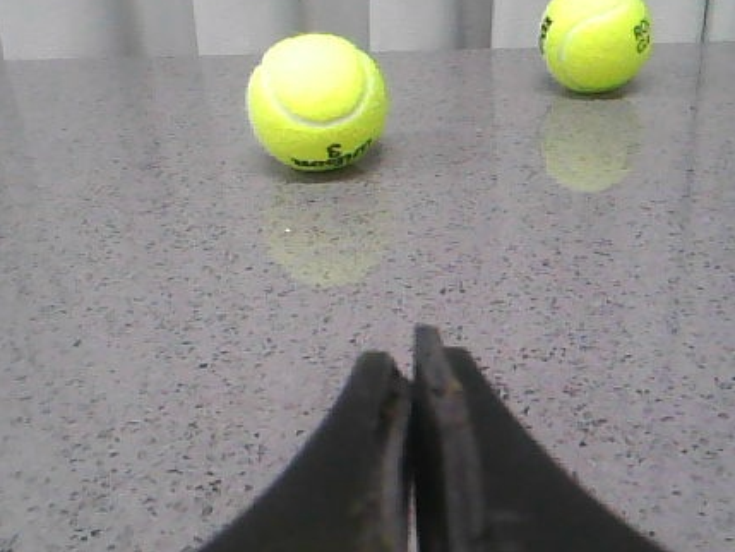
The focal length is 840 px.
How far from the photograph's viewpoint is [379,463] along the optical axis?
0.289 ft

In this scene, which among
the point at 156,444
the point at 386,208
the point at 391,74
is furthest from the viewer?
the point at 391,74

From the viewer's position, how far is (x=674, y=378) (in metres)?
0.25

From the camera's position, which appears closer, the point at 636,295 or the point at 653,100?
the point at 636,295

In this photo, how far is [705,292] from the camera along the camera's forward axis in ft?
0.97

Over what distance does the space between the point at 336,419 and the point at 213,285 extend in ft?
0.76

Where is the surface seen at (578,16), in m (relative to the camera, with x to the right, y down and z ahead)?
(0.124, -0.152, 0.480)

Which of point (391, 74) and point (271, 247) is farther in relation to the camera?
point (391, 74)

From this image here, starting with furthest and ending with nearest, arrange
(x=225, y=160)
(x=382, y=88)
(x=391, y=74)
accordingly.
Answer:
(x=391, y=74), (x=225, y=160), (x=382, y=88)

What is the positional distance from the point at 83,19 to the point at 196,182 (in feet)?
1.03

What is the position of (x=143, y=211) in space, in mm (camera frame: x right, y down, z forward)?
(-102, -30, 389)

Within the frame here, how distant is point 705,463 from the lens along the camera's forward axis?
0.724 feet

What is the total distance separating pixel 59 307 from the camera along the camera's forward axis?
31.6cm

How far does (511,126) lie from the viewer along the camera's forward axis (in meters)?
0.47

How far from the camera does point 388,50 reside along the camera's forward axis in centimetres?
64.0

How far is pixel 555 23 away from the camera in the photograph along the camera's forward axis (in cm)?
49.0

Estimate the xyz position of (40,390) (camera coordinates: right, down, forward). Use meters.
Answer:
(-0.101, 0.035, 0.271)

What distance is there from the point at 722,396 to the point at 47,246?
270 mm

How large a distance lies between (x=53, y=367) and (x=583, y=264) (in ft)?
0.62

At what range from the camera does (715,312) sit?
0.929 ft

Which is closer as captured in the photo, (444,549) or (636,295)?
(444,549)

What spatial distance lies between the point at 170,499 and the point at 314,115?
21.6 cm

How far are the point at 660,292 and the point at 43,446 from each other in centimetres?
20.5
